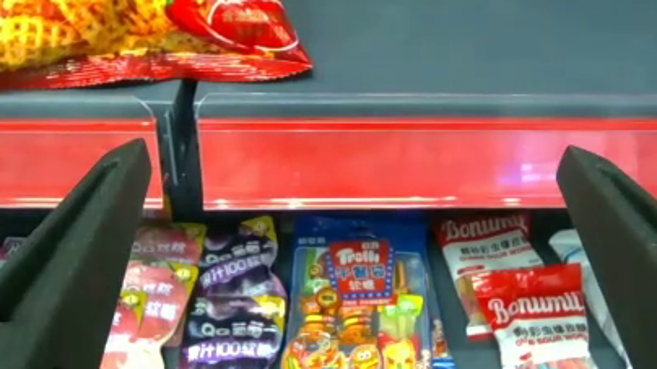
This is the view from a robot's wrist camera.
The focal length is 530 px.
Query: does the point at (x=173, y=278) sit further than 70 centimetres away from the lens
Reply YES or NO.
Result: NO.
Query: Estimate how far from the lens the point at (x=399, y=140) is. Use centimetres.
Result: Maybe 19.4 centimetres.
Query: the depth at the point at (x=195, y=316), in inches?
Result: Depth: 19.3 inches.
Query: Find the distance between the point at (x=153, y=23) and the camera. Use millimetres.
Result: That's 189 millimetres.
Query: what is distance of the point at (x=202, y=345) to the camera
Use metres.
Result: Close to 0.467 metres.
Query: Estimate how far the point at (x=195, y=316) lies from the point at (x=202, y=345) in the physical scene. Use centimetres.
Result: About 3.2 centimetres, straight-line.
